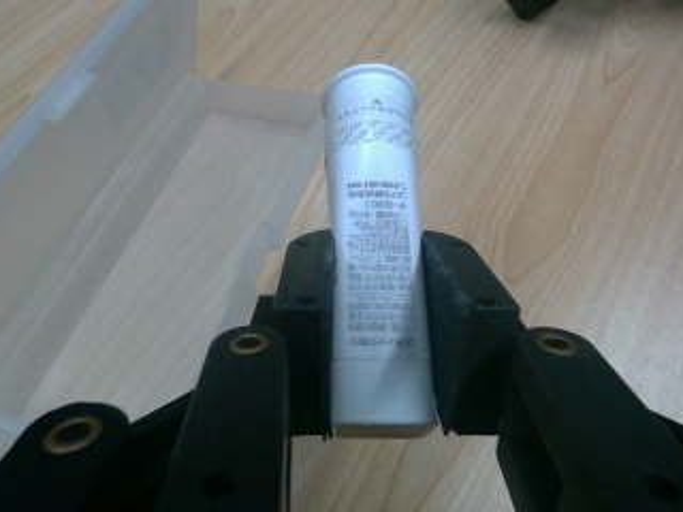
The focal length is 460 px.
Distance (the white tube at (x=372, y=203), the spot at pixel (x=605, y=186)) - 14.9 centimetres
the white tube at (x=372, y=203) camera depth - 9.9 centimetres
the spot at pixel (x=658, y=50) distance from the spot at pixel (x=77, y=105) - 26.9 centimetres
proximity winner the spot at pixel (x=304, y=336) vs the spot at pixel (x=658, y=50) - the spot at pixel (x=304, y=336)
